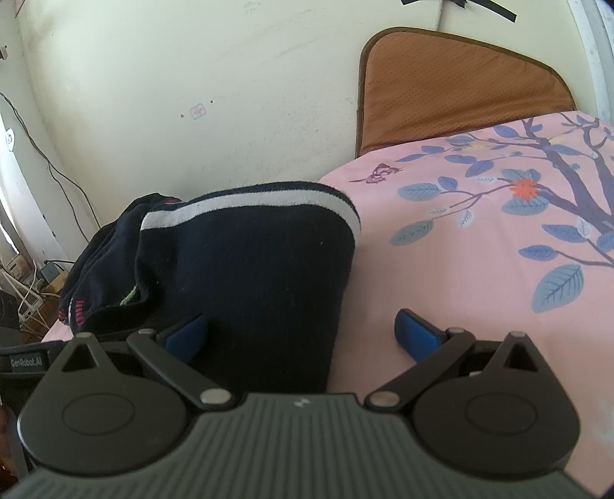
> Report the depth value at pixel x=388, y=72. Answer in inches.
14.0 in
> Give the 3D distance separating pixel x=252, y=324 and pixel x=481, y=46. Answer in inches.
18.7 in
> From the camera, how far is pixel x=481, y=46? Answer in inches.
11.2 in
> How much farther into the scene does pixel x=249, y=130 lie than pixel x=252, y=324? Answer in inches.
13.3 in
> What is the distance between pixel x=202, y=283 and pixel x=388, y=72, measured point to point? Answer in inches.
15.3 in
> Is pixel x=450, y=60 less than 20 in out from the lens? Answer yes or no.
yes
